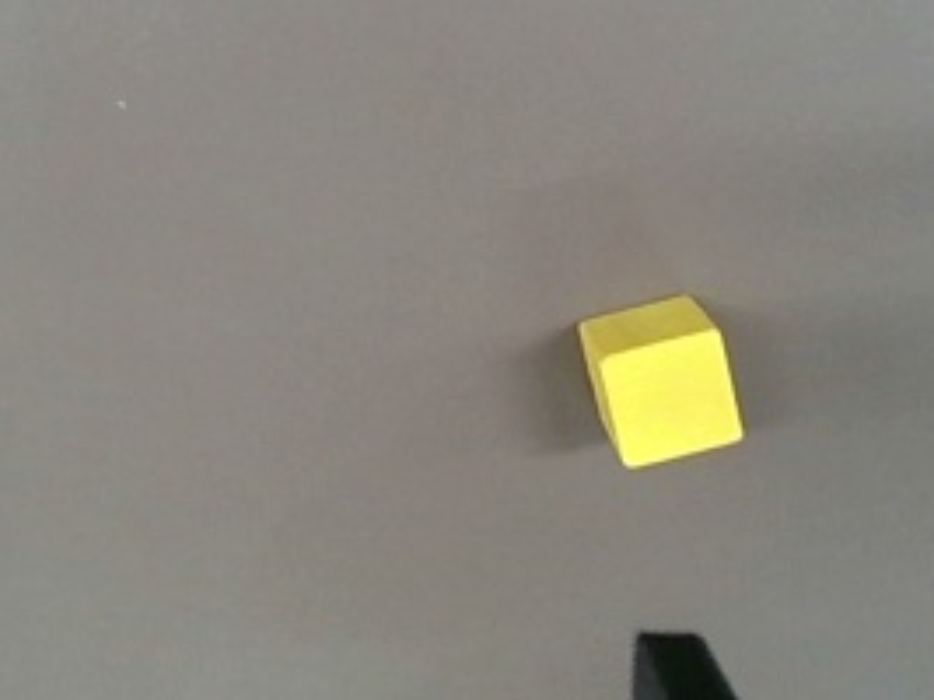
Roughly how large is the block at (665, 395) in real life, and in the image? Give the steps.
Physical size ≈ 6.2 cm
Opposite edges: (642, 307), (681, 456)
Apparent size = √((681 − 642)² + (456 − 307)²) = 154 px
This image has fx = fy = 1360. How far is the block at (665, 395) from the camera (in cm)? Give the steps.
Depth = focal length × physical size / apparent size = 1360 × 6.2 / 154 = 54.8 cm
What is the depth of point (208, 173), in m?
0.569
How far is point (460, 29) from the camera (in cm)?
55.6
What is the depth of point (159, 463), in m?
0.597
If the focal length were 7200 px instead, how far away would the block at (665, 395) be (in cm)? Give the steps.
Depth = focal length × physical size / apparent size = 7200 × 6.2 / 154 = 289.9 cm
